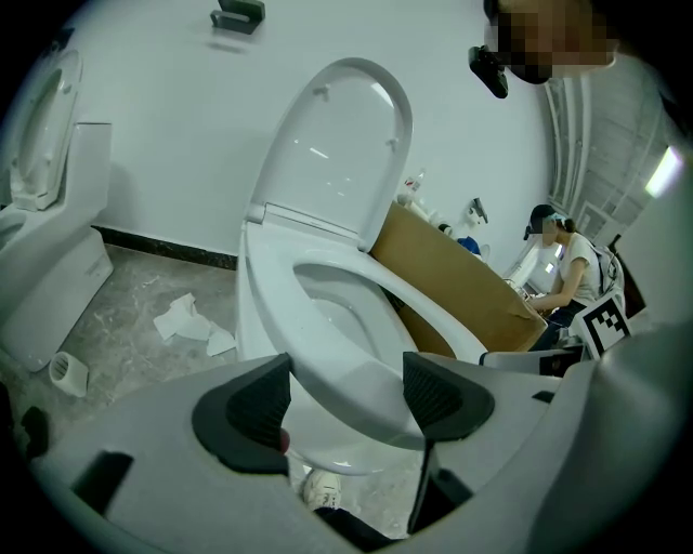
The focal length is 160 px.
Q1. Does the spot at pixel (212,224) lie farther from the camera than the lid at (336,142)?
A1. yes

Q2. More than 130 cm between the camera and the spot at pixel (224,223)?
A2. no

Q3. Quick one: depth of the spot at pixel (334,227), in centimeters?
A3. 47.9

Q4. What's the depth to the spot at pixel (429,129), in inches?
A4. 23.6

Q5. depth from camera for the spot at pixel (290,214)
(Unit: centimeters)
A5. 39.4

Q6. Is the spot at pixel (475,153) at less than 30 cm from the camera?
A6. no

